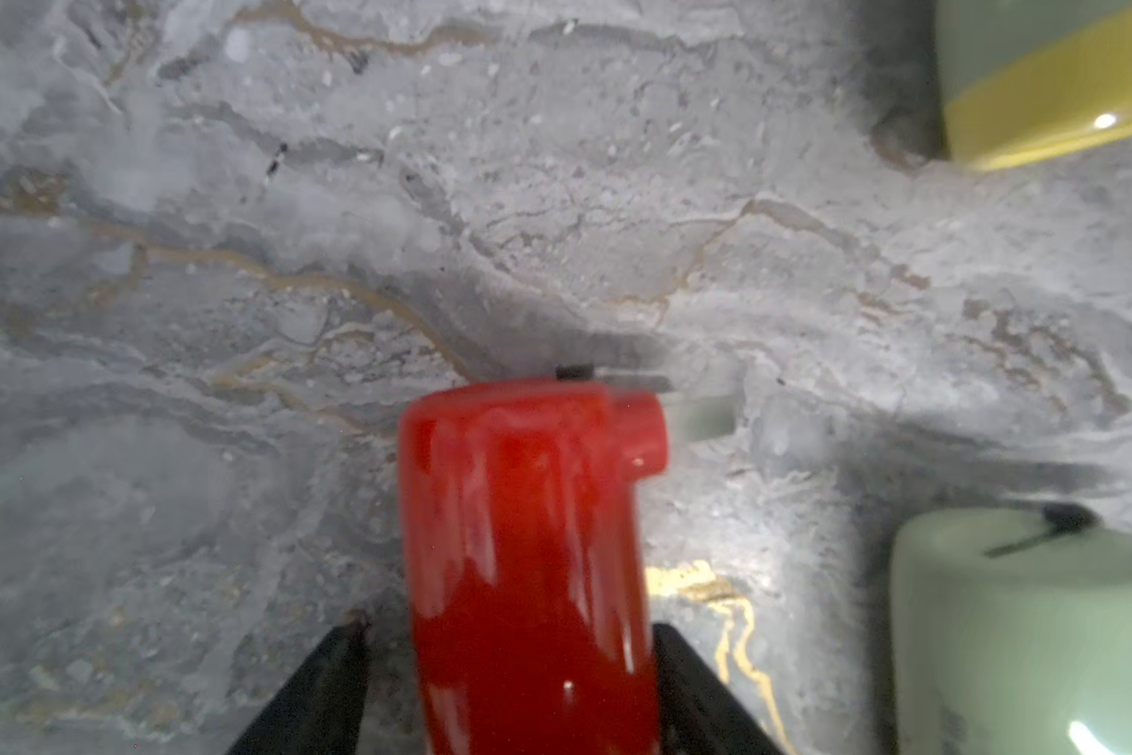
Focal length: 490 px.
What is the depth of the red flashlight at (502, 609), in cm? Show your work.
True span ~ 3.4 cm
Edges: (411, 609), (647, 609)
Apparent span = 647 - 411 = 236 px
Depth = focal length * true span / apparent span = 490 * 3.4 / 236 = 7.1 cm
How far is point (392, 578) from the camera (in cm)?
9.7
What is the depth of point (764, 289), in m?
0.094
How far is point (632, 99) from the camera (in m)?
0.090
